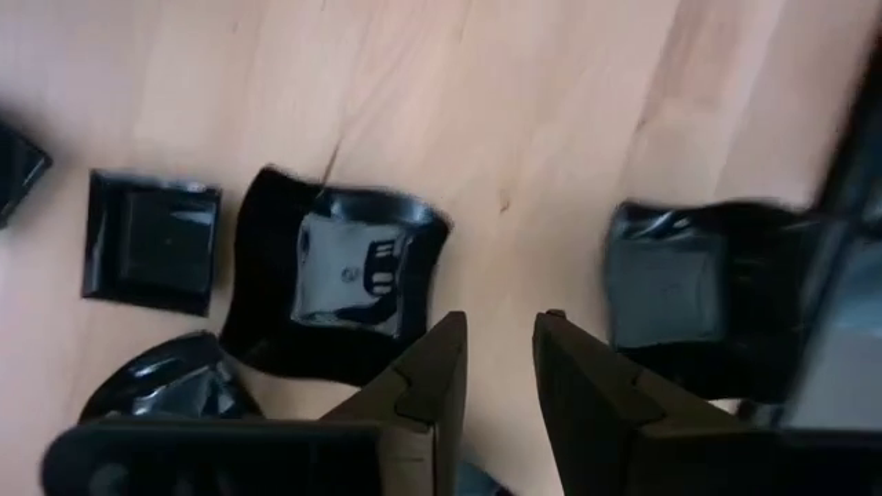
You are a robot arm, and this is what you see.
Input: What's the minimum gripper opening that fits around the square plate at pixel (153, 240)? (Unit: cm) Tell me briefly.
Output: The square plate at pixel (153, 240): about 5.8 centimeters.
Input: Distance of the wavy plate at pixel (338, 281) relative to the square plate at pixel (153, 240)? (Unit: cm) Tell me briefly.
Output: My estimate is 9.2 centimeters.
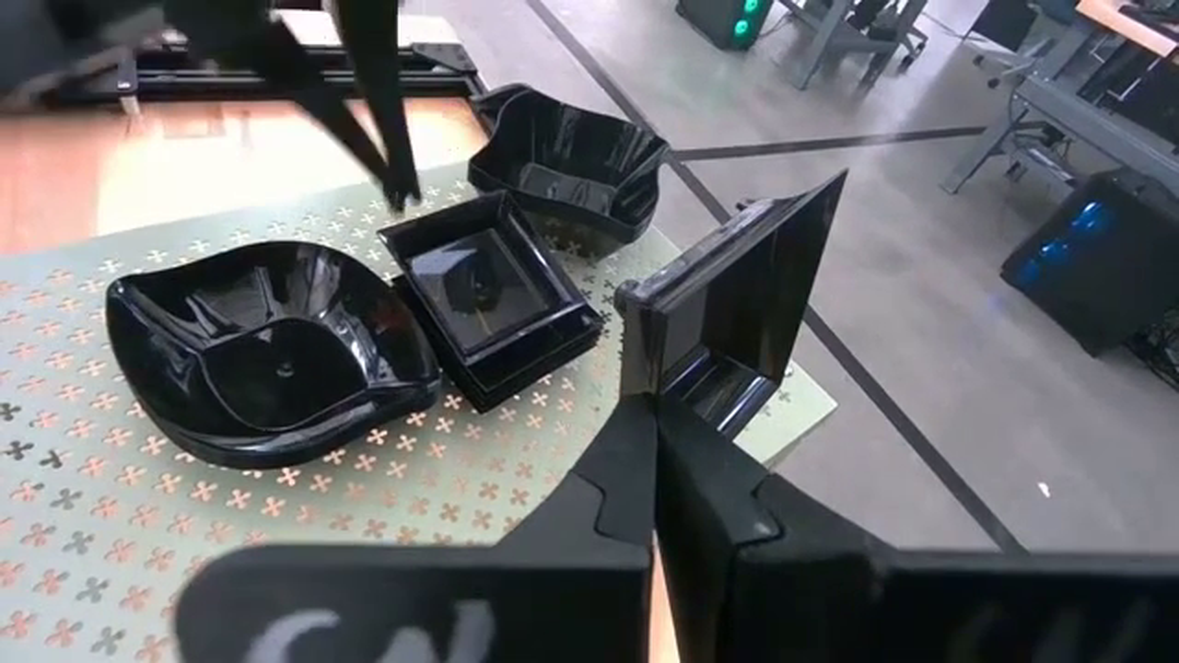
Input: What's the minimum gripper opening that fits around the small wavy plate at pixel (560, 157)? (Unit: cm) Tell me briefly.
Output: The small wavy plate at pixel (560, 157): about 8.9 centimeters.
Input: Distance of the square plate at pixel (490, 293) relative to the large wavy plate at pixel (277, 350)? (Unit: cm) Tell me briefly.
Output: My estimate is 8.4 centimeters.
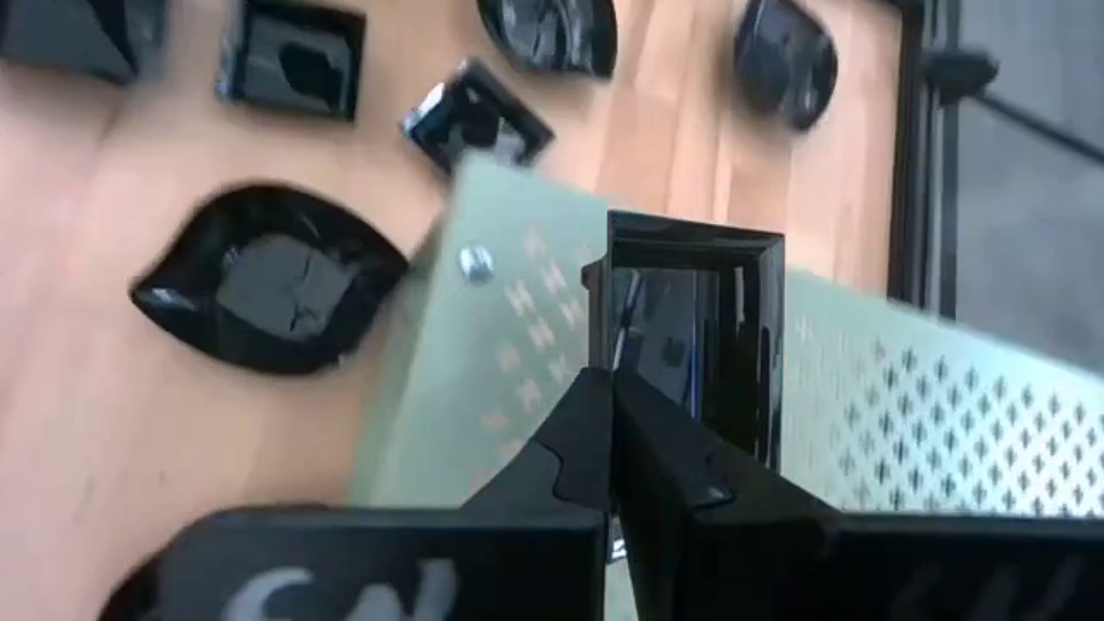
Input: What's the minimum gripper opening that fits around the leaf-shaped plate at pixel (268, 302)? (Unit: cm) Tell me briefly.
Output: The leaf-shaped plate at pixel (268, 302): about 8.9 centimeters.
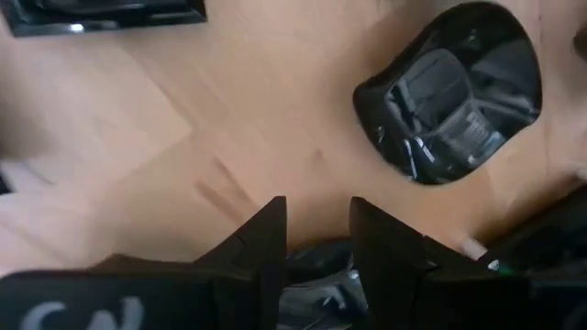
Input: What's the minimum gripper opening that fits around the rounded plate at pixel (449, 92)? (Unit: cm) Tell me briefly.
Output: The rounded plate at pixel (449, 92): about 8.3 centimeters.
